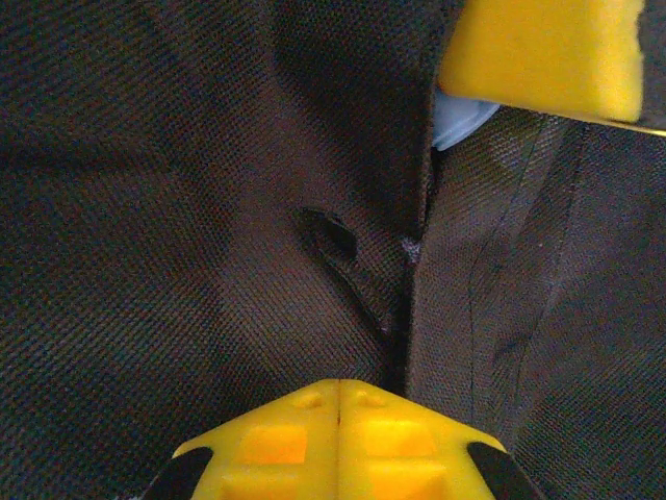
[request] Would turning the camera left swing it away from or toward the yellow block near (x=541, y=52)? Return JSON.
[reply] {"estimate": "away from"}
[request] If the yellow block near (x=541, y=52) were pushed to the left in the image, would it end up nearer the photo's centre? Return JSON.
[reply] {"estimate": "yes"}
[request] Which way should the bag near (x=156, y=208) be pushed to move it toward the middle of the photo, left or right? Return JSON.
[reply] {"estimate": "right"}
